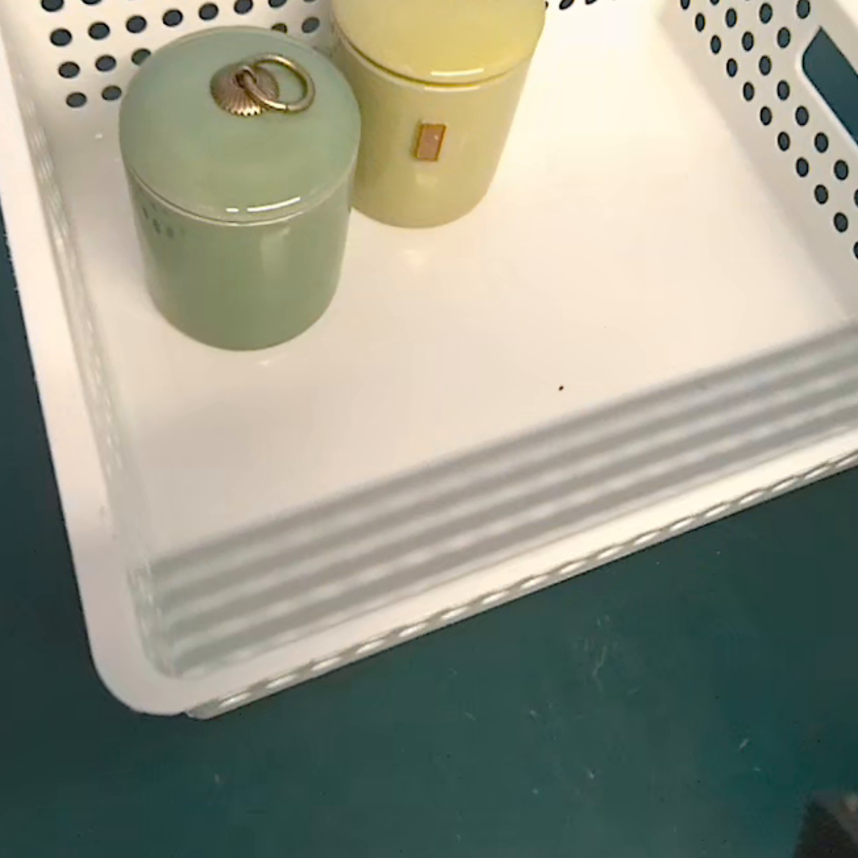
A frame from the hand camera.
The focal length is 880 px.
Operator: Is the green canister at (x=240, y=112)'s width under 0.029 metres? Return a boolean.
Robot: False
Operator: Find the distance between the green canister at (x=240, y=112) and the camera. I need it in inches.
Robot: The depth is 11.0 inches.
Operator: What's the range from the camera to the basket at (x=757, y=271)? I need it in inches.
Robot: About 15.0 inches from the camera.
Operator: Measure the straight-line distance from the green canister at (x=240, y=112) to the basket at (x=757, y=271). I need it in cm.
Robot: roughly 23.4 centimetres
